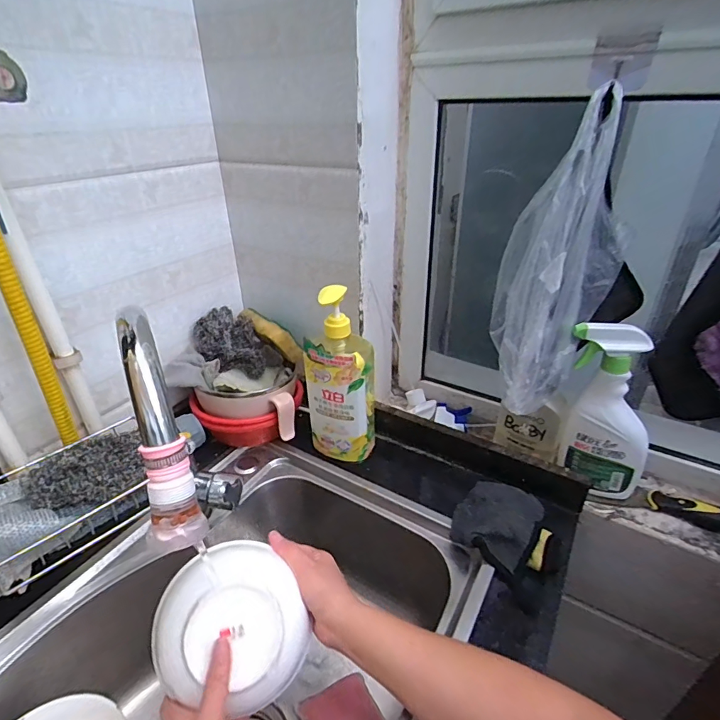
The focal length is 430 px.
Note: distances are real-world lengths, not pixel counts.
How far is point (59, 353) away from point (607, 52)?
68.9 centimetres

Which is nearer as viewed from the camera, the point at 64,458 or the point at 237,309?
the point at 64,458

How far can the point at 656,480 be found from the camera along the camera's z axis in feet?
2.032

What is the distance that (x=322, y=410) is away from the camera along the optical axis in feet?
2.039

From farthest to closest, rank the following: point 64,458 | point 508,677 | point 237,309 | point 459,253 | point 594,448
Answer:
point 459,253, point 237,309, point 594,448, point 64,458, point 508,677

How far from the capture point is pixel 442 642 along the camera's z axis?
0.382m

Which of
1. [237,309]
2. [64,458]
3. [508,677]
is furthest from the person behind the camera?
[237,309]

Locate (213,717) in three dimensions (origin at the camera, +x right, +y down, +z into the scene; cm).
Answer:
(-11.6, 28.3, 34.0)

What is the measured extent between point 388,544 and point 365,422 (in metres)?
0.171

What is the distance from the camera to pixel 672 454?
0.607 metres

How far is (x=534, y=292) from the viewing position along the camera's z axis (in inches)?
20.32

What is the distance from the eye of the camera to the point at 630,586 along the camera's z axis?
24.30 inches

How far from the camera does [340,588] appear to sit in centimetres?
42.8

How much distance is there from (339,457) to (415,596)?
220 millimetres

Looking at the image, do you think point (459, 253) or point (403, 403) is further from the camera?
point (459, 253)

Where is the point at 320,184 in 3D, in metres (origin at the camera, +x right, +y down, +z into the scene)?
(-0.053, -0.237, 0.580)

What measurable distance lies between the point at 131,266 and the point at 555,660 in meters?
0.916

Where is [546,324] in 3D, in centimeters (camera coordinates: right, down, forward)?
(22.5, -4.2, 51.8)

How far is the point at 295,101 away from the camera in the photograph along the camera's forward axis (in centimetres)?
54.3

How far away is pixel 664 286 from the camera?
3.088 feet

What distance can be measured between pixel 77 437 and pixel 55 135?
0.344 m

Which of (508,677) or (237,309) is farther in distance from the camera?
(237,309)

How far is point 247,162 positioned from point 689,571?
81.3cm
